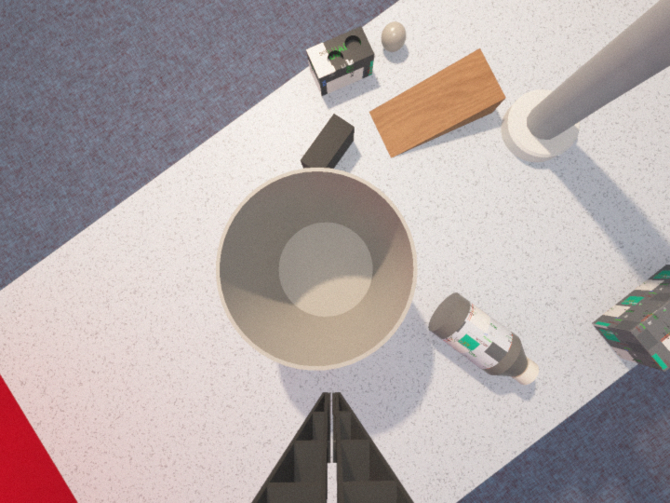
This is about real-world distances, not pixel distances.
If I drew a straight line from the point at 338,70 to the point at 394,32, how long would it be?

0.090 m

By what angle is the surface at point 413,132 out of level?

13 degrees

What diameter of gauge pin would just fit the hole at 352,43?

0.021 m

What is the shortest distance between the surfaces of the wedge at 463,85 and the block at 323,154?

0.035 m

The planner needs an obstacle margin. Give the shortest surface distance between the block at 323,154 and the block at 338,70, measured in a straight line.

0.049 m

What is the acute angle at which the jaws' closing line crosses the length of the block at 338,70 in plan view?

23 degrees

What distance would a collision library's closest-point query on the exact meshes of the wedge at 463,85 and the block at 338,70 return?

0.046 m

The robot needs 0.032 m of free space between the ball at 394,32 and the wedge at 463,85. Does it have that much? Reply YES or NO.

YES

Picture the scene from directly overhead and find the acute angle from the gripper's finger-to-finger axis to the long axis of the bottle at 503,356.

37 degrees

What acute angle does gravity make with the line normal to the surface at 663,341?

0 degrees

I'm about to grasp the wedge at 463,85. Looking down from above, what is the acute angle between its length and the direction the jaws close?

24 degrees

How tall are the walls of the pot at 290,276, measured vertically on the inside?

0.131 m

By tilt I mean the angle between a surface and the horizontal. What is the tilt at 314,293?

0 degrees

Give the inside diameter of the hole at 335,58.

0.021 m

